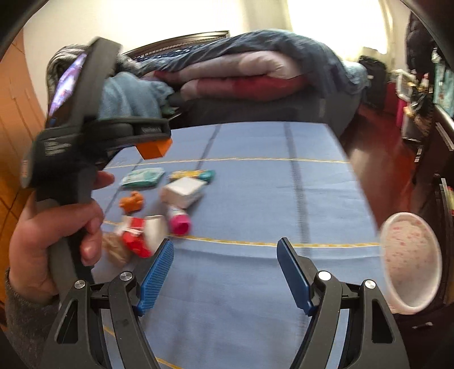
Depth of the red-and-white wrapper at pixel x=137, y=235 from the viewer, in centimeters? Maybe 17.4 cm.
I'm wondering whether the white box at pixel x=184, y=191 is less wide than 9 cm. yes
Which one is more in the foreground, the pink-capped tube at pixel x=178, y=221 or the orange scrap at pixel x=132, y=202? That would be the pink-capped tube.
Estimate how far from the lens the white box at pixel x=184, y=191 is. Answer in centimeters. 21.7 cm from the camera.
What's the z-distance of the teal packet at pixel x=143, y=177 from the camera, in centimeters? It's roughly 29.6 cm from the lens.
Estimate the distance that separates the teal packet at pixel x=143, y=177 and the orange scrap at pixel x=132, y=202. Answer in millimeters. Close to 63 mm.
